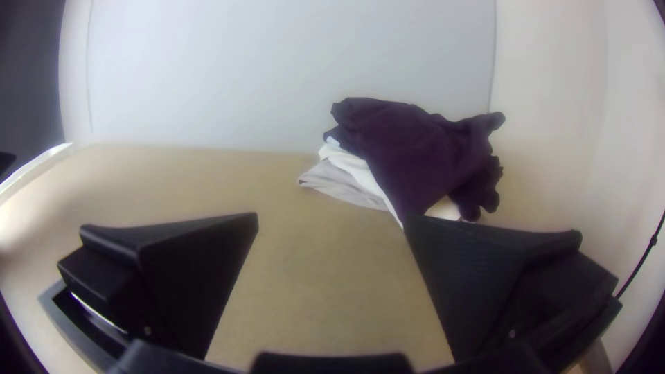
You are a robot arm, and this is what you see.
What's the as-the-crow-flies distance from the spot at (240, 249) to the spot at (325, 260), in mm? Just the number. 188
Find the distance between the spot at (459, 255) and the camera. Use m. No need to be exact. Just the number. 0.06
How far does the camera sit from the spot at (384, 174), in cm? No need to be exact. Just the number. 30
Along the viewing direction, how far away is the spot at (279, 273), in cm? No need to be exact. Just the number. 23
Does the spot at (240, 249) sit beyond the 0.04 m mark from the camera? yes
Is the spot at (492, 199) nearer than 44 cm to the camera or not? yes
